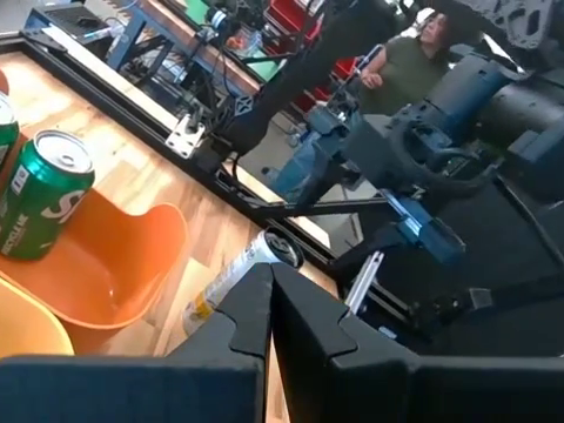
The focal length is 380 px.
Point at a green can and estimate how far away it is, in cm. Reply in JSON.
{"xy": [51, 181], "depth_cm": 31.2}
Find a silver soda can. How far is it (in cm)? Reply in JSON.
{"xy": [273, 248], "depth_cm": 38.5}
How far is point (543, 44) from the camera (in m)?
0.25
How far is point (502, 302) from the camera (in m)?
0.74
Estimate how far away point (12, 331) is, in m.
0.23
